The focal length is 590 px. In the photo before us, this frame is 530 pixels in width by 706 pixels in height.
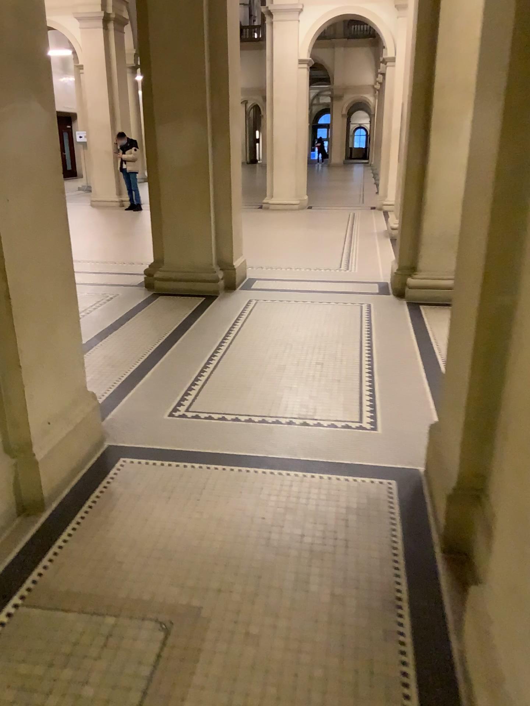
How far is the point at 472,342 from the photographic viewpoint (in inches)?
80.8

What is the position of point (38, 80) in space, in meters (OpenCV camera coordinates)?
(-0.89, -1.05, 2.32)

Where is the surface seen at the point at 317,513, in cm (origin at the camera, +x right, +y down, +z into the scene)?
(23, 72, 251)

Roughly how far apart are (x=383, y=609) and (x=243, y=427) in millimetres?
1465

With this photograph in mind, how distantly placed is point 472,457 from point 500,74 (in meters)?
1.29

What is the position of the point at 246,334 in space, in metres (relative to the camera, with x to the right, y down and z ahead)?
(-0.15, -0.09, 4.78)

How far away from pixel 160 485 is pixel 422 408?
163 centimetres

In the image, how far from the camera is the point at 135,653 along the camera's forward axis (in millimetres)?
1812

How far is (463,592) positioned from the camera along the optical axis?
2.02m

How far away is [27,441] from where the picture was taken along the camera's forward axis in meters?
2.44

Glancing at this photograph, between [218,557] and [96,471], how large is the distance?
0.89 metres

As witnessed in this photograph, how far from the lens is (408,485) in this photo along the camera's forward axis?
2.70 meters

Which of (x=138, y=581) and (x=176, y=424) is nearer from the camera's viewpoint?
(x=138, y=581)

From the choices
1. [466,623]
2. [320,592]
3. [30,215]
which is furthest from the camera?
[30,215]

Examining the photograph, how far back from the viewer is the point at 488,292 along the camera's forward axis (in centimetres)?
198

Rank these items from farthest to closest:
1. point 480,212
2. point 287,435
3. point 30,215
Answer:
point 287,435 > point 30,215 > point 480,212

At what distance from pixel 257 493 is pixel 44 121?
5.94 ft

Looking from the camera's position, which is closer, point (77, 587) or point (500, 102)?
point (500, 102)

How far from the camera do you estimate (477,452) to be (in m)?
2.13

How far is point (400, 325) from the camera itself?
4.98 m

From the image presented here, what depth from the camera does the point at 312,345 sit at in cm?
453

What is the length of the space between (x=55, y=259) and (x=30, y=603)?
4.47ft

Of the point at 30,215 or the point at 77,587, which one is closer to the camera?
the point at 77,587
